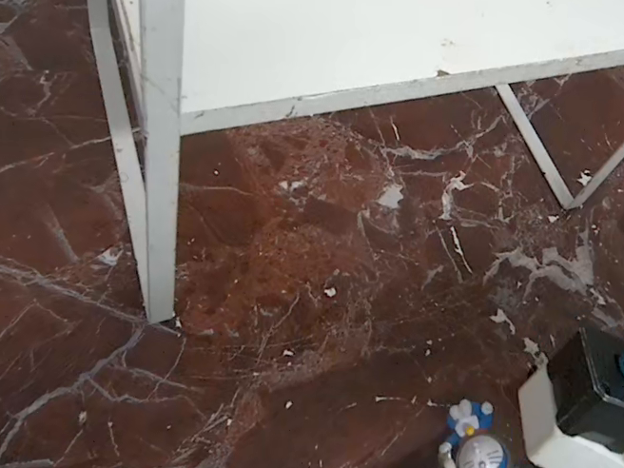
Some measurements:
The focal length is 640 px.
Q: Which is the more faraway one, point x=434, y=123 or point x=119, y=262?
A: Point x=434, y=123.
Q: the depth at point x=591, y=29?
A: ~28.8 cm.
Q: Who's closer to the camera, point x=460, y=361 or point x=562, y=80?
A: Point x=460, y=361.
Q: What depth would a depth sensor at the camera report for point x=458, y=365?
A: ~37.8 cm.
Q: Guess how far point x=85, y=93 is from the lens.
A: ~42.2 cm.
